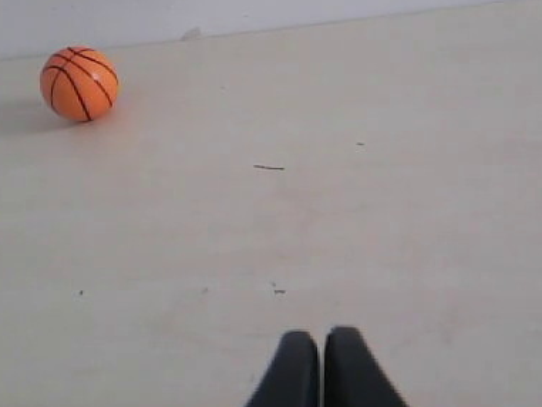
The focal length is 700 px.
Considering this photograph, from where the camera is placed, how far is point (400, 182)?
0.43 meters

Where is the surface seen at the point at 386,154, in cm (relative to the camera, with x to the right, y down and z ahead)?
(7.6, -3.3, 46.0)

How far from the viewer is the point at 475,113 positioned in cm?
48.2

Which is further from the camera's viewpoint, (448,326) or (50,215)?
(50,215)

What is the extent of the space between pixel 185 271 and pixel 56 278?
0.08 metres

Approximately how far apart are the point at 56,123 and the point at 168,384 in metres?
0.32

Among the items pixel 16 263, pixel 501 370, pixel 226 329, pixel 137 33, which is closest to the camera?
pixel 501 370

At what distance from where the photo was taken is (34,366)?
1.197 ft

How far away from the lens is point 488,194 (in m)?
0.41

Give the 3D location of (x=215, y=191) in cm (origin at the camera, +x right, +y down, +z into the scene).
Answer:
(-3.6, -0.8, 46.0)

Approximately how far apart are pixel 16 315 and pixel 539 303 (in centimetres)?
27.7

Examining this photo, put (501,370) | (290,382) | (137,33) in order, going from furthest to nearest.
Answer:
(137,33) > (501,370) > (290,382)

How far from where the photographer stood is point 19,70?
2.327 feet

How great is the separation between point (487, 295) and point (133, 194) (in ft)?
0.80

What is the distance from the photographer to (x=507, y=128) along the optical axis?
1.503 ft

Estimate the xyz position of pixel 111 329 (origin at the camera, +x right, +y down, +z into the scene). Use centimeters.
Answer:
(-8.3, 6.6, 37.6)

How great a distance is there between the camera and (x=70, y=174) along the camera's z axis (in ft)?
1.67

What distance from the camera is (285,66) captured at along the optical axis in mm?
610

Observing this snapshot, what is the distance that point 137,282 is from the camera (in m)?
0.40

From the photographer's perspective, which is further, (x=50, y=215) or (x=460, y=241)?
(x=50, y=215)

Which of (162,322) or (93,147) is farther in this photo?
(93,147)

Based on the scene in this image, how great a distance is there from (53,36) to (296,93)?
29.7 cm

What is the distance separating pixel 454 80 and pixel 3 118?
378mm
